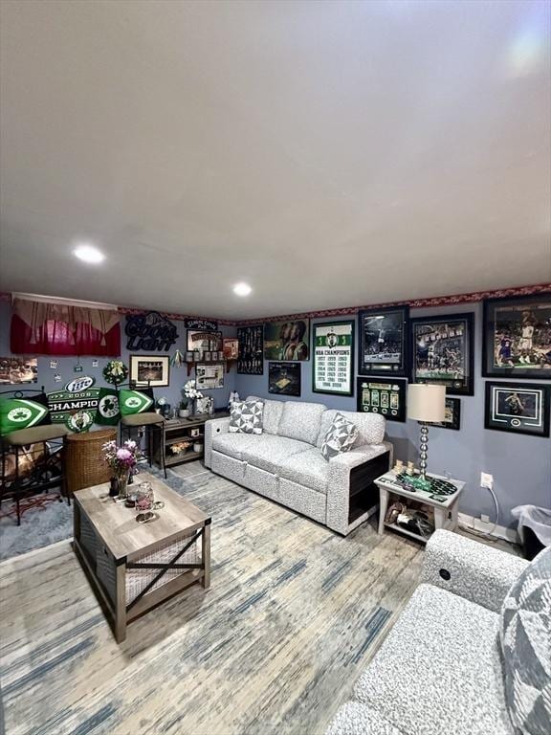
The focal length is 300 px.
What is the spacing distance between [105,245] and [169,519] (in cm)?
177

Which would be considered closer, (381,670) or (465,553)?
(381,670)

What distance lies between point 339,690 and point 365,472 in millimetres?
1627

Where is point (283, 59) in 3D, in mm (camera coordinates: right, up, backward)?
(18, 695, -670)

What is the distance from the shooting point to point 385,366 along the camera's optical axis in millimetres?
3414

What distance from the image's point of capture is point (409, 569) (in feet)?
7.15

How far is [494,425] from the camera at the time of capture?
2.74 metres

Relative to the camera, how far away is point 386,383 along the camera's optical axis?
134 inches

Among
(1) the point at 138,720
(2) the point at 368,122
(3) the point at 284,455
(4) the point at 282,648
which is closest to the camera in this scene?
(2) the point at 368,122

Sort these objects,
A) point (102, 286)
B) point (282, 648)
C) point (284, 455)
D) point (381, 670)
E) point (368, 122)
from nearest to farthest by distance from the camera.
point (368, 122), point (381, 670), point (282, 648), point (102, 286), point (284, 455)

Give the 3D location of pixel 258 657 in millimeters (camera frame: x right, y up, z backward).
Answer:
(-87, -1502, -1535)

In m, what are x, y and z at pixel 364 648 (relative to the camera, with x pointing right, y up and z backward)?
(0.48, -1.51, -1.60)

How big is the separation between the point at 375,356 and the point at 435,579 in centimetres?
235

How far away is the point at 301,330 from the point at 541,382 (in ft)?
8.68

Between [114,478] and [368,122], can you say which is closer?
[368,122]

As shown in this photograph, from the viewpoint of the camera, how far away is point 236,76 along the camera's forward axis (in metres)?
0.70

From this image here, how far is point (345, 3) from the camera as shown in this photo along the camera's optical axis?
0.55m

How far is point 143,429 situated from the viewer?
418cm

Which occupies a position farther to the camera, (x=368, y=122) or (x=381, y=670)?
(x=381, y=670)

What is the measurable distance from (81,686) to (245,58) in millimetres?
2459

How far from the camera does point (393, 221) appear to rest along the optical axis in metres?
1.40

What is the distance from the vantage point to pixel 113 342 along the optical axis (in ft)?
12.6

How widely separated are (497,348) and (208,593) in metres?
3.08
